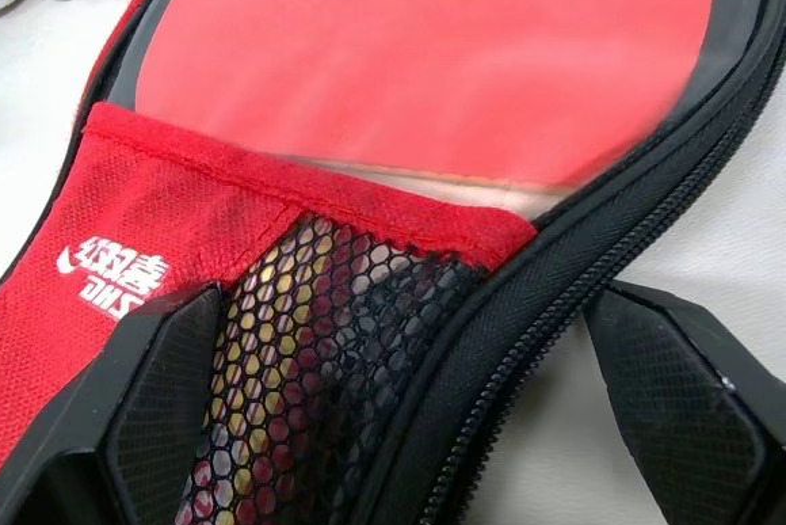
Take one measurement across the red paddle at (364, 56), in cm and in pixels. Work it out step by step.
Actual span ~ 13.4 cm
Edge pixels: (145, 56), (697, 56)
Span in pixels = 697 - 145 = 552 px
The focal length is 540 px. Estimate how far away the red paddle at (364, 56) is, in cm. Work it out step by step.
Distance from the camera = focal length * actual span / span in pixels = 540 * 13.4 / 552 = 13.1 cm
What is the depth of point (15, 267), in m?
0.13
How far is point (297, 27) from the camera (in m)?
0.14
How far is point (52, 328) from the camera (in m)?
0.12
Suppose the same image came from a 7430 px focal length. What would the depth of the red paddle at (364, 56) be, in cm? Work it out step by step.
Distance from the camera = focal length * actual span / span in pixels = 7430 * 13.4 / 552 = 180.4 cm
